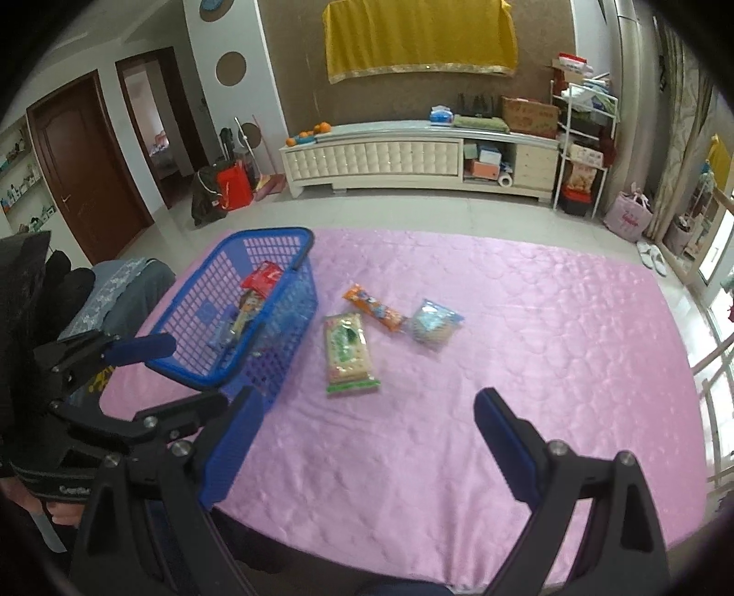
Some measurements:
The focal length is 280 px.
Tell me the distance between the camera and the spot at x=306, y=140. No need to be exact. 152 centimeters from the camera.
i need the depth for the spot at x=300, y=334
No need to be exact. 41 centimeters.
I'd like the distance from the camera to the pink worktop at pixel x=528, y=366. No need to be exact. 33 centimeters, roughly.
